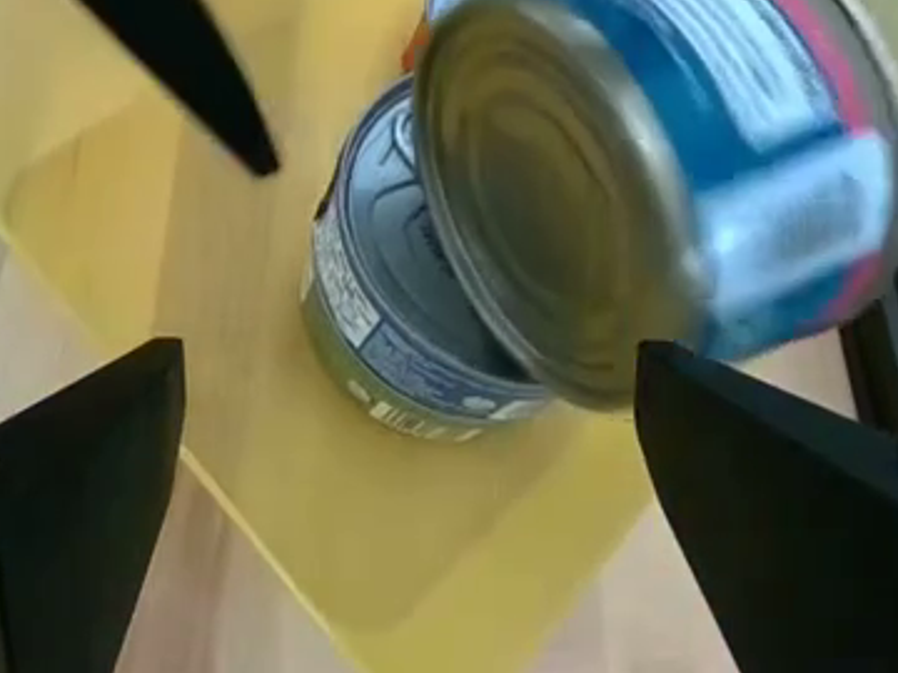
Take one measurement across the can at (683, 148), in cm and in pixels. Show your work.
Actual size ≈ 8.2 cm
Endpoints: (442, 244), (894, 65)
Size in the image = √((894 - 442)² + (244 - 65)²) = 486 px
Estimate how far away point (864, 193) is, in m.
0.120
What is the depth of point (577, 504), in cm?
23.4
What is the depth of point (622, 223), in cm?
12.1
